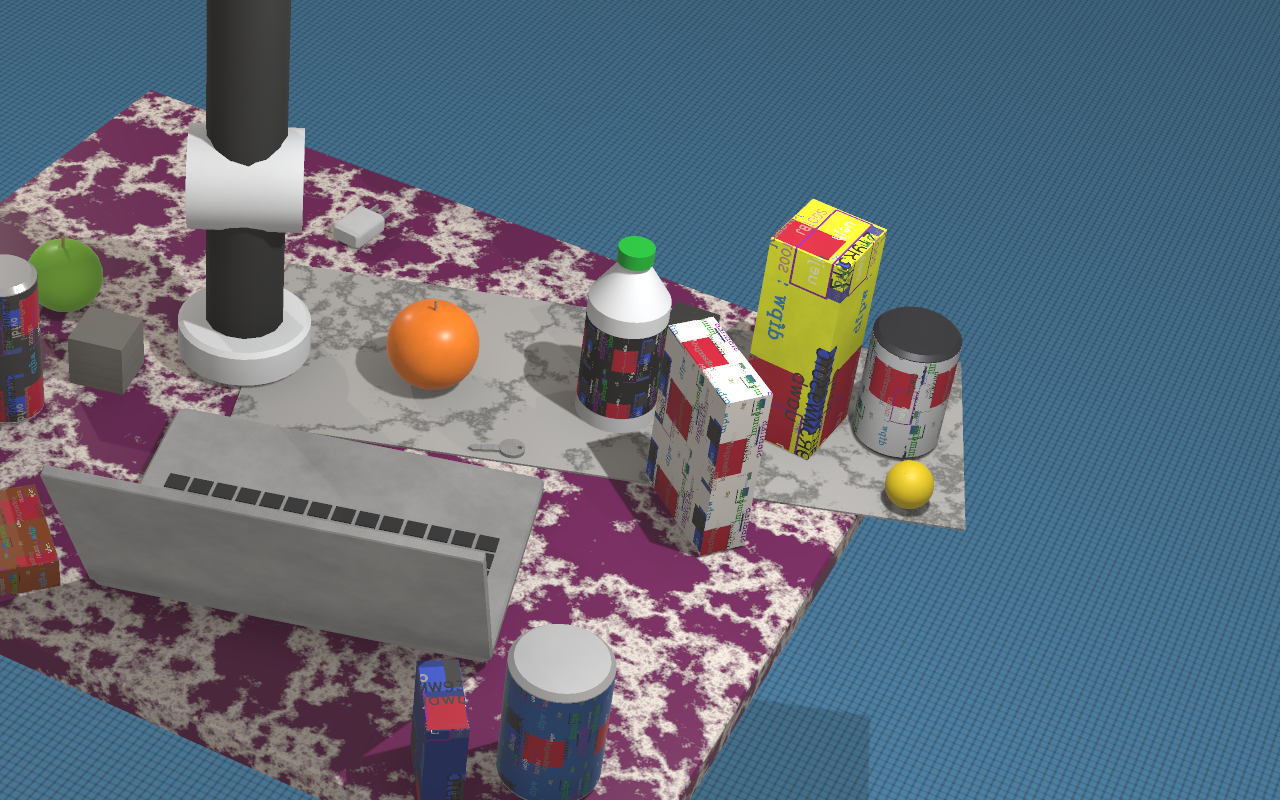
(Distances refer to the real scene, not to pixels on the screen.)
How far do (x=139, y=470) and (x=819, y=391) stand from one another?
546mm

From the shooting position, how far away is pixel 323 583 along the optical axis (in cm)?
163.4

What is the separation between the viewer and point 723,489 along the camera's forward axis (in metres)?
1.791

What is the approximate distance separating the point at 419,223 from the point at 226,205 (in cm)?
34.0

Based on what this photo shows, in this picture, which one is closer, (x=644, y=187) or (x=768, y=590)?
(x=768, y=590)

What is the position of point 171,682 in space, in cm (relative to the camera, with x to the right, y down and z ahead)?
(-33.4, 20.1, 166.3)

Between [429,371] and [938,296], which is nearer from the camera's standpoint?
[429,371]

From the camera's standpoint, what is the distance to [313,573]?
5.315 ft

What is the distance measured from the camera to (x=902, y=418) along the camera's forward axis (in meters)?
1.919

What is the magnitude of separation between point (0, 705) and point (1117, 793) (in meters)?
1.330

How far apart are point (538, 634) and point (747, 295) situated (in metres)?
1.980

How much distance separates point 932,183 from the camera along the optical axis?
12.575 ft

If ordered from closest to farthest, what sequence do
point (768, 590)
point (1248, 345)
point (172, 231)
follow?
point (768, 590) < point (172, 231) < point (1248, 345)

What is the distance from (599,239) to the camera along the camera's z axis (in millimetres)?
3598

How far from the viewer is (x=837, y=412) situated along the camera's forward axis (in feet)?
6.416

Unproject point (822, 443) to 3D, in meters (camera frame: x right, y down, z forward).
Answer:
(0.153, 0.036, 1.954)

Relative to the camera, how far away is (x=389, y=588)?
63.64 inches
